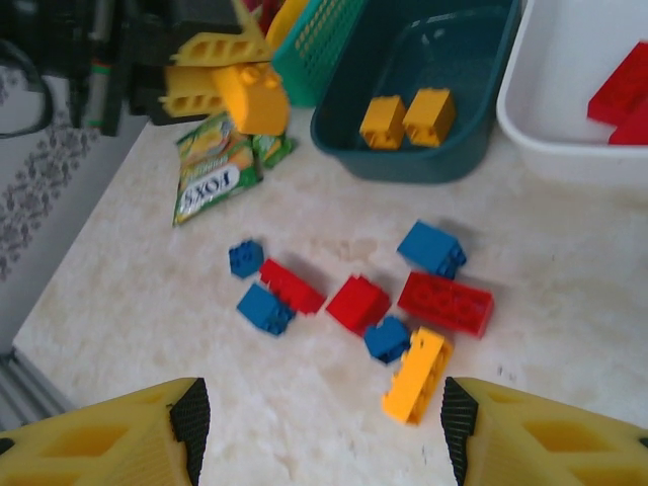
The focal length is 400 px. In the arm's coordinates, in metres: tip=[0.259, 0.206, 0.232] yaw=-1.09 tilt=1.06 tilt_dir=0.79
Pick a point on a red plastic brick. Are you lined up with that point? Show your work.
Red plastic brick: at (435, 299)
Going straight down, the gripper lands at: (486, 448)
Gap right in the image ≈ -0.013 m
Gap up in the image ≈ 0.101 m
Image right, in the arm's axes = (cos(yaw), sin(yaw)) = (cos(-1.09), sin(-1.09)) = (0.462, -0.887)
Image up, in the arm's axes = (-sin(yaw), cos(yaw)) = (0.887, 0.462)
Move = gap right × image right + gap up × image up = -0.013 × (0.462, -0.887) + 0.101 × (0.887, 0.462) = (0.084, 0.058) m
Target = tip + move = (0.259, 0.206) + (0.084, 0.058) = (0.343, 0.264) m
Length of the move = √(0.084² + 0.058²) = 0.102 m
Lined up (within 0.02 m)? 0.102 ≥ 0.02, so no
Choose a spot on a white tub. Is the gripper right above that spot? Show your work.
White tub: at (572, 43)
Going straight down, the gripper lands at: (486, 448)
Gap right in the image ≈ 0.141 m
Gap up in the image ≈ 0.319 m
Image right, in the arm's axes = (cos(yaw), sin(yaw)) = (cos(-1.09), sin(-1.09)) = (0.462, -0.887)
Image up, in the arm's axes = (-sin(yaw), cos(yaw)) = (0.887, 0.462)
Move = gap right × image right + gap up × image up = 0.141 × (0.462, -0.887) + 0.319 × (0.887, 0.462) = (0.348, 0.022) m
Target = tip + move = (0.259, 0.206) + (0.348, 0.022) = (0.607, 0.228) m
Length of the move = √(0.348² + 0.022²) = 0.349 m
Lined up (within 0.02 m)? 0.349 ≥ 0.02, so no
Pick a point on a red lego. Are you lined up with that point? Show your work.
Red lego: at (360, 303)
Going straight down, the gripper lands at: (486, 448)
Gap right in the image ≈ -0.069 m
Gap up in the image ≈ 0.105 m
Image right, in the arm's axes = (cos(yaw), sin(yaw)) = (cos(-1.09), sin(-1.09)) = (0.462, -0.887)
Image up, in the arm's axes = (-sin(yaw), cos(yaw)) = (0.887, 0.462)
Move = gap right × image right + gap up × image up = -0.069 × (0.462, -0.887) + 0.105 × (0.887, 0.462) = (0.061, 0.110) m
Target = tip + move = (0.259, 0.206) + (0.061, 0.110) = (0.320, 0.316) m
Length of the move = √(0.061² + 0.110²) = 0.126 m
Lined up (within 0.02 m)? 0.126 ≥ 0.02, so no
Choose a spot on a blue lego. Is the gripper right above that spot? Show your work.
Blue lego: at (432, 250)
Going straight down, the gripper lands at: (486, 448)
Gap right in the image ≈ -0.007 m
Gap up in the image ≈ 0.136 m
Image right, in the arm's axes = (cos(yaw), sin(yaw)) = (cos(-1.09), sin(-1.09)) = (0.462, -0.887)
Image up, in the arm's axes = (-sin(yaw), cos(yaw)) = (0.887, 0.462)
Move = gap right × image right + gap up × image up = -0.007 × (0.462, -0.887) + 0.136 × (0.887, 0.462) = (0.117, 0.069) m
Target = tip + move = (0.259, 0.206) + (0.117, 0.069) = (0.376, 0.275) m
Length of the move = √(0.117² + 0.069²) = 0.136 m
Lined up (within 0.02 m)? 0.136 ≥ 0.02, so no
